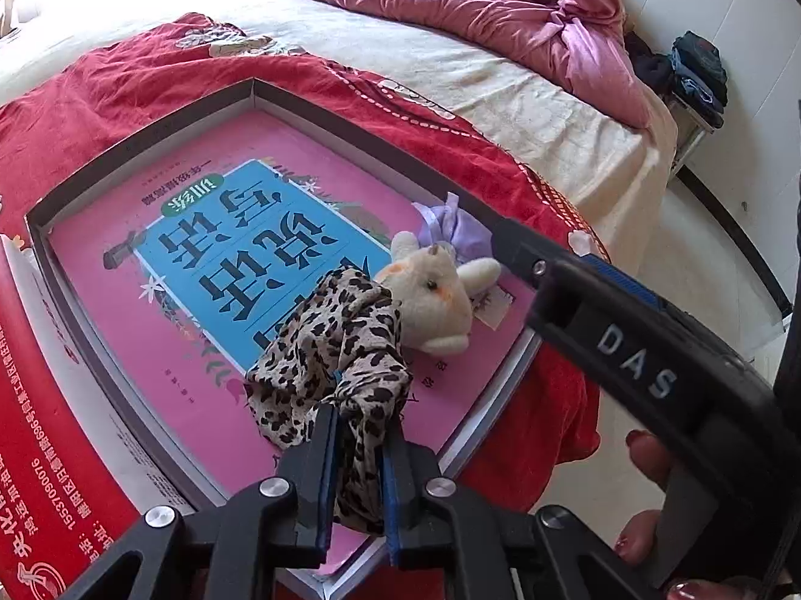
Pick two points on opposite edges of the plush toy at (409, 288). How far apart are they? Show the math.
True size ~ 5.0 cm
Edges: (375, 278), (472, 309)
Apparent size = sqrt((472 - 375)**2 + (309 - 278)**2) = 102 px
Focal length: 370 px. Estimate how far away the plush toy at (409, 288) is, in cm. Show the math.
Distance from the camera = focal length * true size / apparent size = 370 * 5.0 / 102 = 18.1 cm
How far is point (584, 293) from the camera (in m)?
0.079
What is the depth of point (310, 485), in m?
0.077
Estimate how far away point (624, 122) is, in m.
0.433
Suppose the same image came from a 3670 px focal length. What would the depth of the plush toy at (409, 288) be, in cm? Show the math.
Distance from the camera = focal length * true size / apparent size = 3670 * 5.0 / 102 = 179.9 cm
